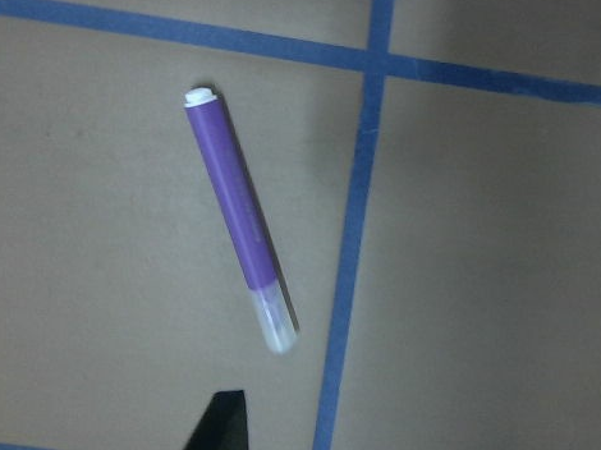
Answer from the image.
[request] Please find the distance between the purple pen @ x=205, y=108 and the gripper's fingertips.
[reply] 7 inches
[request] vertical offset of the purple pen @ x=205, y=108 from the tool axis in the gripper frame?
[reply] 3 inches up
